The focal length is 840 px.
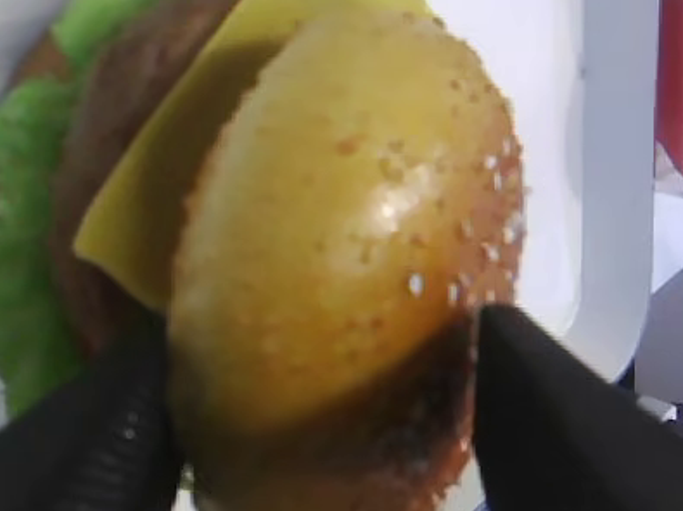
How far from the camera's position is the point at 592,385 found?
0.094 meters

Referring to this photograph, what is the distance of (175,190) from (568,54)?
214 mm

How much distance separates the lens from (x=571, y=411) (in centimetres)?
8.9

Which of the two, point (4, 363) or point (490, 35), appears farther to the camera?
point (490, 35)

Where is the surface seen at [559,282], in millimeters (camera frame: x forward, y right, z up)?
(335, 85, -10)

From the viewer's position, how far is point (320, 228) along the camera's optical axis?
3.85 inches

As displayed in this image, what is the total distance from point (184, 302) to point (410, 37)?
0.046 metres

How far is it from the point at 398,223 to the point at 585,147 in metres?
0.244

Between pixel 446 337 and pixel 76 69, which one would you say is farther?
pixel 76 69

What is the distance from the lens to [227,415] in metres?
0.101

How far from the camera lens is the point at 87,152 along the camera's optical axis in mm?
128

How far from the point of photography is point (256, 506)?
4.17 inches

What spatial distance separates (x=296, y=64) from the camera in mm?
107

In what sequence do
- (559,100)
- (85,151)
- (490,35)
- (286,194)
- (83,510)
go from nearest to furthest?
(83,510), (286,194), (85,151), (490,35), (559,100)

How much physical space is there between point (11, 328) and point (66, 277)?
0.017 meters

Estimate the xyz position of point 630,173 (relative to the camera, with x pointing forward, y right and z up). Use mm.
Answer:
(323, 109, 31)

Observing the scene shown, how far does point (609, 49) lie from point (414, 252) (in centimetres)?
23.4

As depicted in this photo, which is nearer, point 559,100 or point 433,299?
point 433,299

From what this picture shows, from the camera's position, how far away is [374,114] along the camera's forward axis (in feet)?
0.338

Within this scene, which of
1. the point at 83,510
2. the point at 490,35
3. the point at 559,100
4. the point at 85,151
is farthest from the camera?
the point at 559,100

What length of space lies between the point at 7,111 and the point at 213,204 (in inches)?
2.08

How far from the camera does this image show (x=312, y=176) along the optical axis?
0.325ft

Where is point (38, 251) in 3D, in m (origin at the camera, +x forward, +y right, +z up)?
(0.140, -0.050, 0.001)
